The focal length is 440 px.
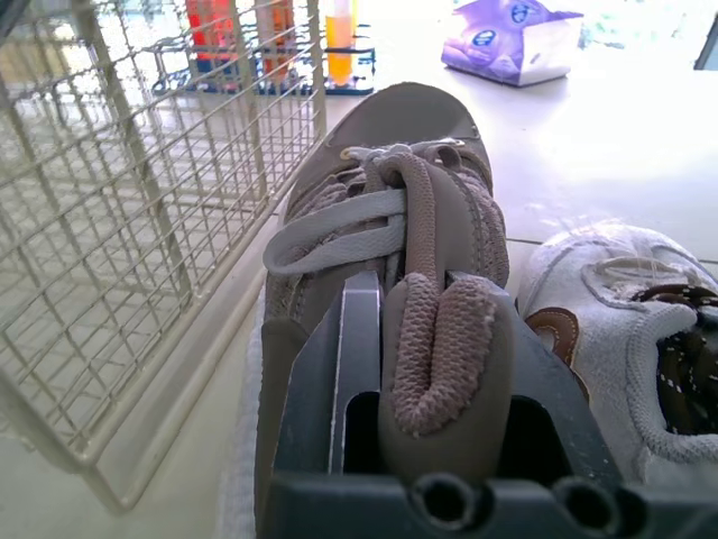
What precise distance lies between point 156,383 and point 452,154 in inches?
5.55

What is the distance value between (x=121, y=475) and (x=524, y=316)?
0.496ft

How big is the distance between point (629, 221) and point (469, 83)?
32.6cm

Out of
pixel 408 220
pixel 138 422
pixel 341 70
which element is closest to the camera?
pixel 408 220

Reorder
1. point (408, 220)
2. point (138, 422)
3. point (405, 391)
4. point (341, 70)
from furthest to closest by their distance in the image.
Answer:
point (341, 70)
point (138, 422)
point (408, 220)
point (405, 391)

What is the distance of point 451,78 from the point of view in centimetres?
54.8

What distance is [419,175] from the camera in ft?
0.349

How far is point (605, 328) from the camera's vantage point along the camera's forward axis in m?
0.124

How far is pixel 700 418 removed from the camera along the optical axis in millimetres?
102

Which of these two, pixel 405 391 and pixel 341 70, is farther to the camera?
pixel 341 70

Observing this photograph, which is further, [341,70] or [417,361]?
[341,70]

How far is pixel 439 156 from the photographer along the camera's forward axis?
0.144 metres

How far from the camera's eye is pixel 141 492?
14.2 centimetres

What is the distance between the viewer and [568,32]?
0.497m

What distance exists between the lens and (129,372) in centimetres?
17.3

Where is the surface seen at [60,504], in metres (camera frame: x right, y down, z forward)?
(-0.096, 0.076, 0.139)

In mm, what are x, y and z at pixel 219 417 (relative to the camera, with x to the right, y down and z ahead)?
(-52, 56, 163)

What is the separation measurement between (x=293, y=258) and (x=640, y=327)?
0.307 ft

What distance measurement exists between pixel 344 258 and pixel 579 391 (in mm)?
58

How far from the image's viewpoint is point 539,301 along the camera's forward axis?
0.157 metres

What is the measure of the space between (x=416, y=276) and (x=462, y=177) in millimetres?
68

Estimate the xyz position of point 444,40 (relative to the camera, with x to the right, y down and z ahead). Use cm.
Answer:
(10.7, -28.0, 53.9)

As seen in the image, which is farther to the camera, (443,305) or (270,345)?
(270,345)
